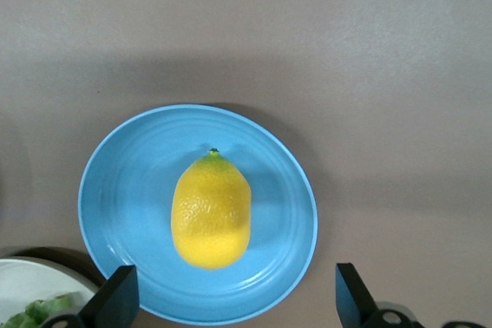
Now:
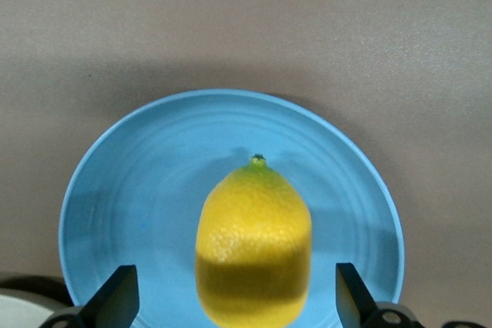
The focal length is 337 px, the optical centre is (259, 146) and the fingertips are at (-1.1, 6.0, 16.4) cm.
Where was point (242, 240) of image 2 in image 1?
[199, 205]
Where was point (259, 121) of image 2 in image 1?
[218, 125]
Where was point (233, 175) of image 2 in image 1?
[196, 163]
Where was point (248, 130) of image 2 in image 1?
[210, 131]
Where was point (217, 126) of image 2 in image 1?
[187, 128]
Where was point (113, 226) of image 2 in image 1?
[116, 201]
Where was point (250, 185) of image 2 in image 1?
[206, 169]
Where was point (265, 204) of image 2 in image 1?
[214, 181]
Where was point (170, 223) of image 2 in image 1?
[156, 199]
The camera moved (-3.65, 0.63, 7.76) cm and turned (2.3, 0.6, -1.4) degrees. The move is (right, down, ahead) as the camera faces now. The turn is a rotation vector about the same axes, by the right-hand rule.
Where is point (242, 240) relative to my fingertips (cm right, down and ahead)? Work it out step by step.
Match in image 1: (199, 205)
Lens distortion: small
With the camera's turn undone = (199, 205) rotated by (-2.3, -0.6, 1.4) degrees = (193, 218)
Disparity in x = 193 - 242 = -49 px
Pixels from centre = 193 - 259 = -66 px
Depth = (focal length · move right - pixels from centre · move ahead) / disparity = (337 · (-3.65) - (-66) · 7.76) / (-49) = (-1230.05 - (-512.16)) / (-49) = -717.89 / (-49) = 14.7 cm
Right of the camera = (x - centre x) · depth / focal length = (242 - 259) · 14.7 / 337 = -0.7 cm
Down from the camera = (y - centre y) · depth / focal length = (240 - 146) · 14.7 / 337 = 4.1 cm
Offset = (right, down, depth) - fingertips = (-0.7, 4.1, 14.7) - (-1.1, 6.0, 16.4) = (0.4, -1.9, -1.7) cm
Between the fingers? no
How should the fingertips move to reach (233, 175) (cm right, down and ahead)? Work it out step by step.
Match in image 1: (196, 163)
Lens distortion: small
With the camera's turn undone = (196, 163) rotated by (-2.3, -0.6, 1.4) degrees = (192, 175)
Disparity in x = 192 - 233 = -41 px
Pixels from centre = 192 - 259 = -67 px
Depth = (focal length · move right - pixels from centre · move ahead) / disparity = (337 · (-3.65) - (-67) · 7.76) / (-41) = (-1230.05 - (-519.92)) / (-41) = -710.13 / (-41) = 17.3 cm
Right of the camera = (x - centre x) · depth / focal length = (233 - 259) · 17.3 / 337 = -1.3 cm
Down from the camera = (y - centre y) · depth / focal length = (175 - 146) · 17.3 / 337 = 1.5 cm
Offset = (right, down, depth) - fingertips = (-1.3, 1.5, 17.3) - (-1.1, 6.0, 16.4) = (-0.2, -4.5, 0.9) cm
Between the fingers? no
